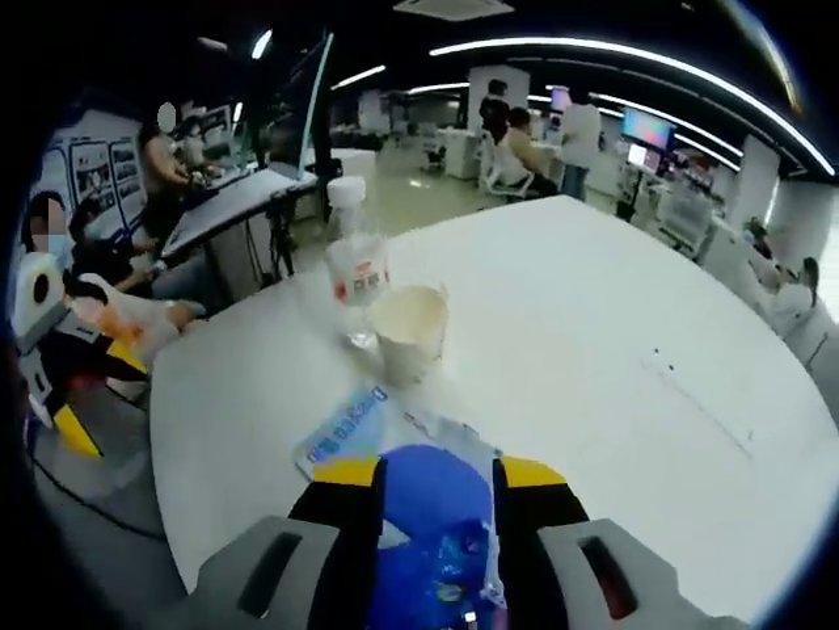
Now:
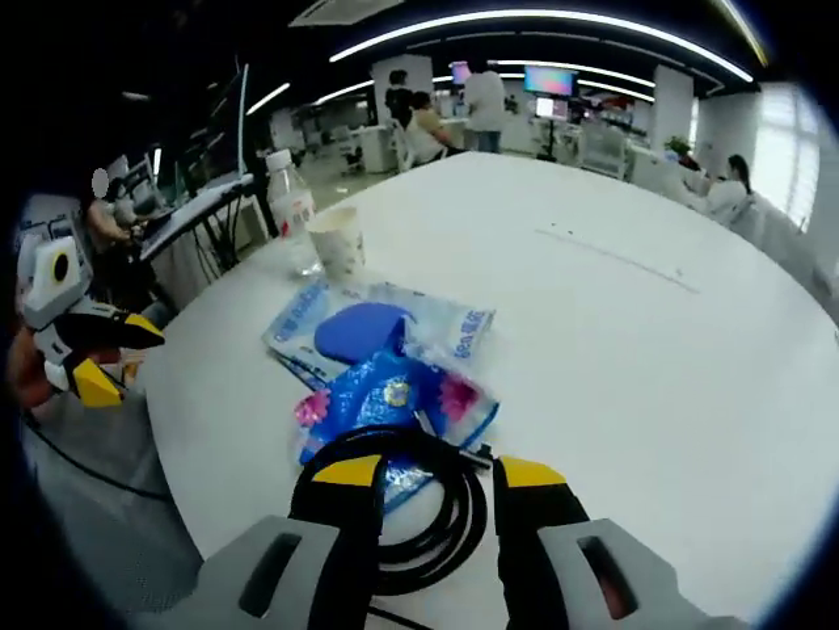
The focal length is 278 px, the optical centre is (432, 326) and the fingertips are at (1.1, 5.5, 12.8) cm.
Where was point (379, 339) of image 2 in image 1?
[445, 516]
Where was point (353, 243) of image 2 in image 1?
[431, 355]
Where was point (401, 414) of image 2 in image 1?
[450, 609]
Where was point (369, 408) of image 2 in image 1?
[418, 600]
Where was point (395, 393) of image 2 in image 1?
[450, 592]
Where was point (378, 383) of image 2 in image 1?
[434, 578]
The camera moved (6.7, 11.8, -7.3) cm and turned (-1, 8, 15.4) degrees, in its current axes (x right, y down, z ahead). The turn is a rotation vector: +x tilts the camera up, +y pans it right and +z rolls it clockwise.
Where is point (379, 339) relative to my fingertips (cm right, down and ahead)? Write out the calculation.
In image 1: (445, 516)
Lens distortion: too large to triangulate
Estimated depth ≈ 24.6 cm
Right of the camera = (x − centre x) × depth / focal length = (379 − 432) × 24.6 / 278 = -4.7 cm
Down from the camera = (y − centre y) × depth / focal length = (339 − 326) × 24.6 / 278 = 1.2 cm
From the fingertips = (right, down, depth) − fingertips = (-4.7, 1.2, 24.6) − (1.1, 5.5, 12.8) = (-5.8, -4.3, 11.8) cm
Would the fingertips close on that exact spot? no
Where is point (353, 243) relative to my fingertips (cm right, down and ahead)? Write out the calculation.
In image 1: (431, 355)
Lens distortion: small
Corrected for the turn = (431, 355) rotated by (1, -8, -15.4) degrees = (400, 355)
Disparity in y = 355 − 243 = 112 px
Pixels from centre = 355 − 326 = 29 px
Depth = (focal length × move down − pixels from centre × move ahead) / disparity = (278 × 11.8 − 29 × (-7.3)) / 112 = (3280.4 − (-211.7)) / 112 = 3492.1 / 112 = 31.2 cm
Right of the camera ≈ -9.5 cm
Down from the camera ≈ -10.0 cm
From the fingertips = (right, down, depth) − fingertips = (-9.5, -10.0, 31.2) − (1.1, 5.5, 12.8) = (-10.6, -15.5, 18.4) cm
Would the fingertips close on that exact spot? no
